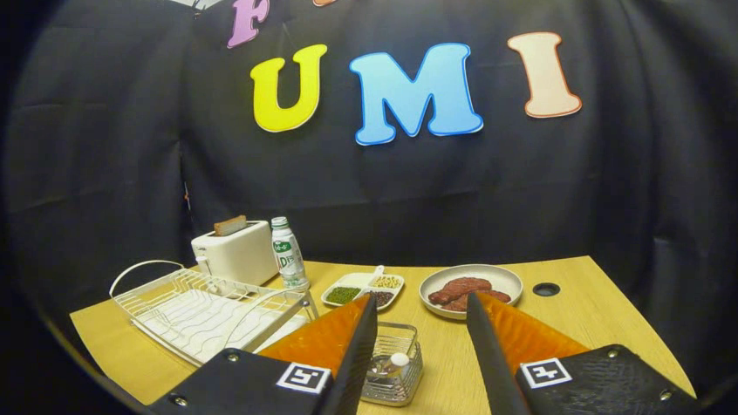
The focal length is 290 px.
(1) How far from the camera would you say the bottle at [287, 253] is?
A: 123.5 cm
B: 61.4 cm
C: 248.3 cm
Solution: B
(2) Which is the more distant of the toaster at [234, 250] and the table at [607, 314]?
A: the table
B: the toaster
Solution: B
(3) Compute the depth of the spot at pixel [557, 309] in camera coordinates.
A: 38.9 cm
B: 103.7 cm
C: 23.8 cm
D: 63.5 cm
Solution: A
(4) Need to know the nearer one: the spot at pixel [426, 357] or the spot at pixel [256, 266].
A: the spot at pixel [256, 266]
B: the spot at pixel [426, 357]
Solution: B
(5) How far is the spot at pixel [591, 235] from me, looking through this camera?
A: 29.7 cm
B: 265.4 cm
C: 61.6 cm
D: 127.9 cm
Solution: C
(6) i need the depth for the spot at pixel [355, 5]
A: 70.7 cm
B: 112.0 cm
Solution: A
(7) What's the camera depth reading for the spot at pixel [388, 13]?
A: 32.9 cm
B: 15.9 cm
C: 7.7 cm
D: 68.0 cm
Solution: D
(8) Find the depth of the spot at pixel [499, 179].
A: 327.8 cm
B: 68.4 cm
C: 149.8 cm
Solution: B
